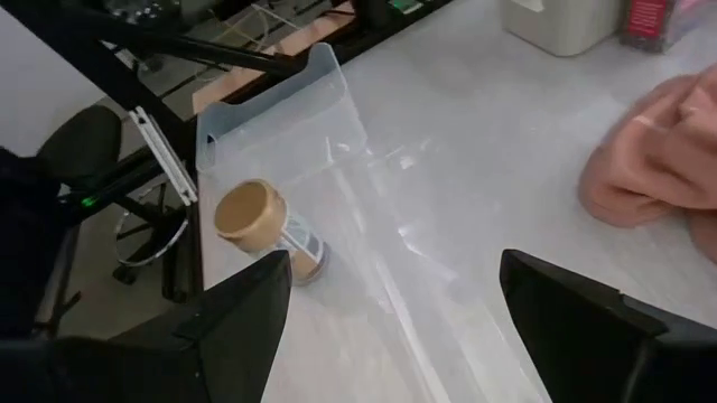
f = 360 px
Q1. farther from camera: the surface at (276, 171) or the surface at (494, 204)? Use a full sentence.
A1. When the surface at (276, 171) and the surface at (494, 204) are compared by camera distance, the farther is the surface at (276, 171).

Q2. How do the surface at (691, 187) and the surface at (545, 124) compare, which is closer to the camera? Use a full sentence.
A2. Comparing the surface at (691, 187) and the surface at (545, 124), the smaller distance from the camera belongs to the surface at (691, 187).

Q3. dist the surface at (545, 124) to the surface at (389, 109)? Use a full sentence.
A3. The real-world distance between the surface at (545, 124) and the surface at (389, 109) is approximately 190 millimetres.

